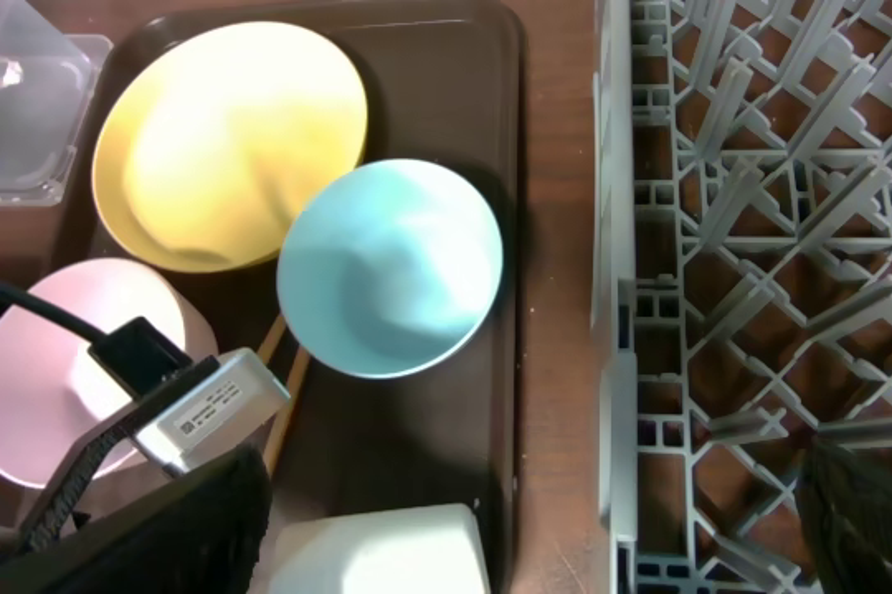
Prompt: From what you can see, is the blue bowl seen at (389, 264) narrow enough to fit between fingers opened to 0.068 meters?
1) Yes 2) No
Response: 2

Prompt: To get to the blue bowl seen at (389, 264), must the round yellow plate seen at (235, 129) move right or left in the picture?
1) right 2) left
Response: 1

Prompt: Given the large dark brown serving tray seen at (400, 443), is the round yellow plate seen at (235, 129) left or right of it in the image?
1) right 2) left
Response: 2

